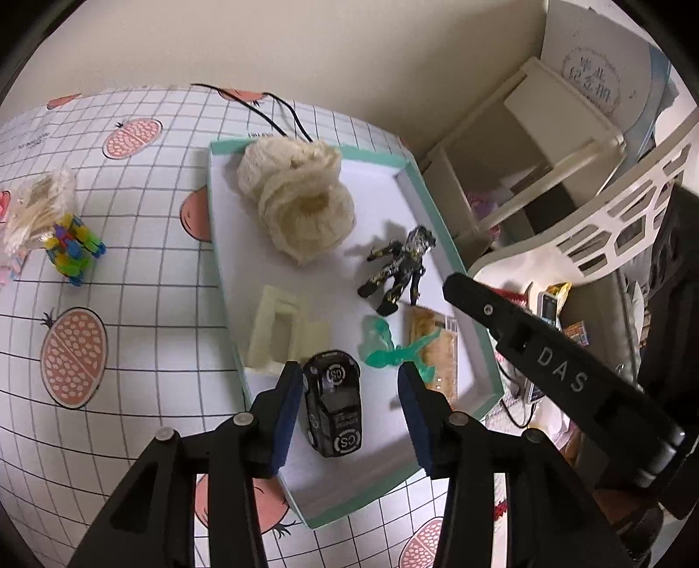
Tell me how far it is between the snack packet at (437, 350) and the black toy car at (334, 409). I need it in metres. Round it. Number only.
0.11
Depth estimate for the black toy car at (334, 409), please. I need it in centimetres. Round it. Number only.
14
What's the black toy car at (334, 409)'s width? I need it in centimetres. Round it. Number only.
3
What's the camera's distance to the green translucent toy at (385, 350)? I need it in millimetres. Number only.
210
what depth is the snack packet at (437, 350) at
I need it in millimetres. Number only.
210
